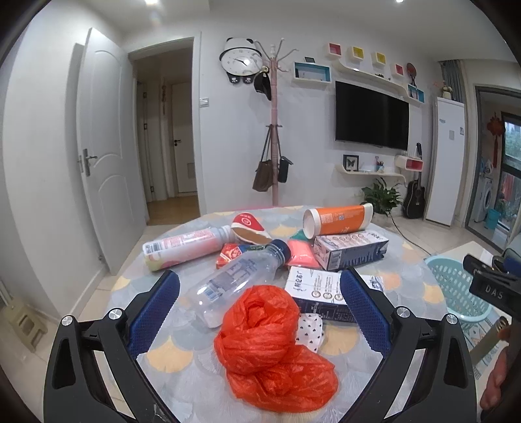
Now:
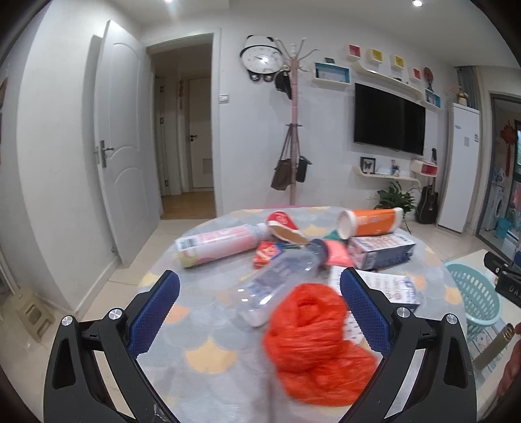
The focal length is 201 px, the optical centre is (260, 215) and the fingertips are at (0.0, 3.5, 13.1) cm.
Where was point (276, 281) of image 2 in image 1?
[230, 283]
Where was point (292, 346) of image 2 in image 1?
[238, 348]
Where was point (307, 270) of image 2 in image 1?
[267, 271]
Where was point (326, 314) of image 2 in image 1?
[274, 317]
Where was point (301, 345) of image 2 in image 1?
[247, 347]
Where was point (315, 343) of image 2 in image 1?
[261, 346]
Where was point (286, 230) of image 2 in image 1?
[250, 232]
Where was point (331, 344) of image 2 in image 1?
[277, 348]
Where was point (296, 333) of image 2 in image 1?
[243, 335]
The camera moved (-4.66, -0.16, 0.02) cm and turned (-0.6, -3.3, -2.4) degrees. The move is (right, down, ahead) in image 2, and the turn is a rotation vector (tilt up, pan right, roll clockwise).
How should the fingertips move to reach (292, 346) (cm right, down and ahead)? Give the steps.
In image 1: (238, 348)
Lens distortion: too large to triangulate
Depth ≈ 15.6 cm
Right of the camera ≈ 2.9 cm
Down from the camera ≈ 12.2 cm
From the fingertips = (right, down, depth) - fingertips = (2.9, 12.2, 15.6) - (0.0, 3.5, 13.1) = (2.9, 8.7, 2.5) cm
Between the fingers? no
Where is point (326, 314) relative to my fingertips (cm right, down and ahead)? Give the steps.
In image 1: (274, 317)
Lens distortion: too large to triangulate
Depth ≈ 17.2 cm
Right of the camera ≈ 6.4 cm
Down from the camera ≈ 9.7 cm
From the fingertips = (right, down, depth) - fingertips = (6.4, 9.7, 17.2) - (0.0, 3.5, 13.1) = (6.4, 6.2, 4.1) cm
Between the fingers? no
